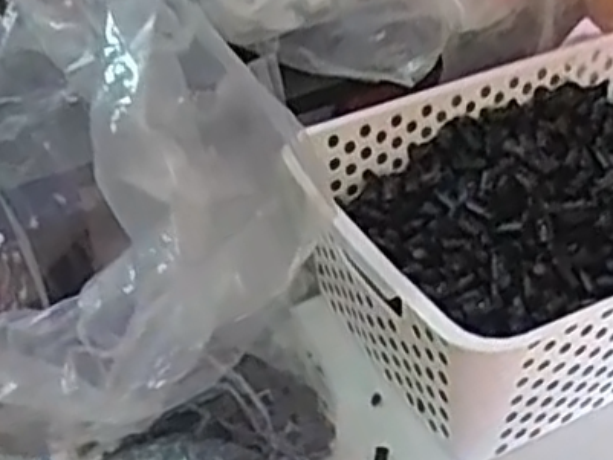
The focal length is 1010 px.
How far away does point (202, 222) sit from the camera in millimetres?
454

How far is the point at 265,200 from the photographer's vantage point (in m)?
0.485

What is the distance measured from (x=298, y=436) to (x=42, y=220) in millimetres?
207

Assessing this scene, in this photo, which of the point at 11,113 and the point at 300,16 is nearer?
the point at 11,113

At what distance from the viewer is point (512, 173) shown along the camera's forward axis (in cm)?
61.5

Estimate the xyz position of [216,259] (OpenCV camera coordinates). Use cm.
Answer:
(-4.2, 1.4, 47.3)

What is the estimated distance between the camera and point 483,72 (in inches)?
26.15

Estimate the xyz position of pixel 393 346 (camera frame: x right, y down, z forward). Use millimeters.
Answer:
(49, 65, 558)

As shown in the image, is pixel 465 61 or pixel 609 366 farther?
pixel 465 61

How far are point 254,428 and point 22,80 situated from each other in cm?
23.3

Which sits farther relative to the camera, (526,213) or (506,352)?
(526,213)

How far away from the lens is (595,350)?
0.515 meters

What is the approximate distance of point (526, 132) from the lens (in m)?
0.651

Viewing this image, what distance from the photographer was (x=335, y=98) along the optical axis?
68.7 centimetres

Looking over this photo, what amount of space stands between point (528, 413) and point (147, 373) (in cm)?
20.5

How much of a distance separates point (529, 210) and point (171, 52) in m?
0.237

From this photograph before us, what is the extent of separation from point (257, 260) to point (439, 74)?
9.63 inches

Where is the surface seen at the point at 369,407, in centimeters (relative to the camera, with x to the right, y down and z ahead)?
(3.7, 10.4, 58.2)

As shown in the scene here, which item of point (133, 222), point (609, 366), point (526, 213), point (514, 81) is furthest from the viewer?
point (514, 81)

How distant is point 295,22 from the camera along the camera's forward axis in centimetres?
70.3

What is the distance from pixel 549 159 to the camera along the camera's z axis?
62.4 cm

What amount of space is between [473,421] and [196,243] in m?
0.180

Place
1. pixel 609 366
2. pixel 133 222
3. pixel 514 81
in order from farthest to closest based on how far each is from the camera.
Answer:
pixel 514 81
pixel 609 366
pixel 133 222
